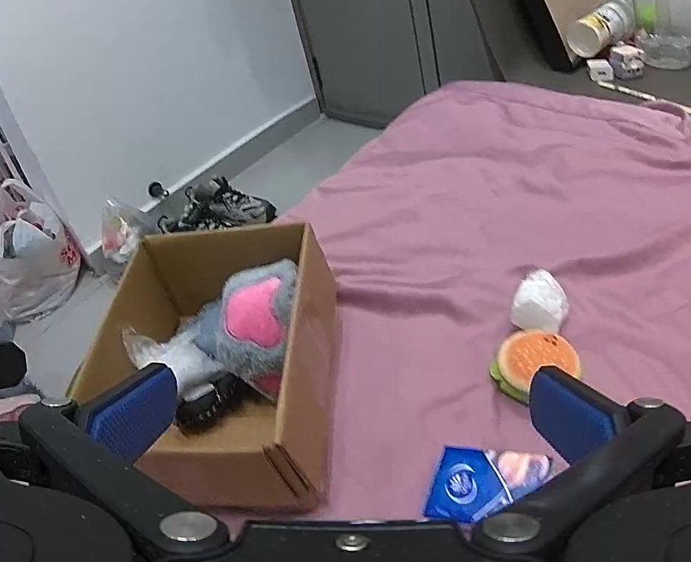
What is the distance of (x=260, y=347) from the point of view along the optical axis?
391 millimetres

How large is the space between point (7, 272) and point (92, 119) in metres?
0.46

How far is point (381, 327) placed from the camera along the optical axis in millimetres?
462

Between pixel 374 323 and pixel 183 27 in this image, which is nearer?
pixel 374 323

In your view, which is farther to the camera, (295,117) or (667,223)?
(295,117)

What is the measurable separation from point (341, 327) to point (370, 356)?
0.144 ft

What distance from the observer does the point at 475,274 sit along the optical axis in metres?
0.47

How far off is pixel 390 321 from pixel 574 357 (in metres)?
0.16

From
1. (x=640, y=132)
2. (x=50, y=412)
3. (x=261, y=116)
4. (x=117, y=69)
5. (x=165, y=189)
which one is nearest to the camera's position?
(x=50, y=412)

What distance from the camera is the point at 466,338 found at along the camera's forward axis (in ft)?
1.41

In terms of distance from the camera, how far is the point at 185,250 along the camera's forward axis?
461 mm

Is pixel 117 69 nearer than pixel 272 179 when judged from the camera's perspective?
Yes

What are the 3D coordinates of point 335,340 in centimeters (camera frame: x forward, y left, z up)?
(46.5, 0.8, -5.0)

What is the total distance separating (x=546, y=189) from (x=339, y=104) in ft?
4.53

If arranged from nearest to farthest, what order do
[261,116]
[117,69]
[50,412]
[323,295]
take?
1. [50,412]
2. [323,295]
3. [117,69]
4. [261,116]

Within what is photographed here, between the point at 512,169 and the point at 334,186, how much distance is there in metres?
0.20

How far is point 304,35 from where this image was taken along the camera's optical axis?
65.96 inches

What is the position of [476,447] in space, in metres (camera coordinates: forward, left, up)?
(0.356, -0.089, -0.114)

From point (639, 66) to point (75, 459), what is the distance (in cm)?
90.8

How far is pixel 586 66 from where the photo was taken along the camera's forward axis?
816mm

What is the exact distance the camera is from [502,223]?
51.0 cm

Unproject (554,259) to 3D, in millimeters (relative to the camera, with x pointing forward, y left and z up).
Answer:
(447, -178, 17)

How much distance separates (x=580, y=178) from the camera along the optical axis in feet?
1.71
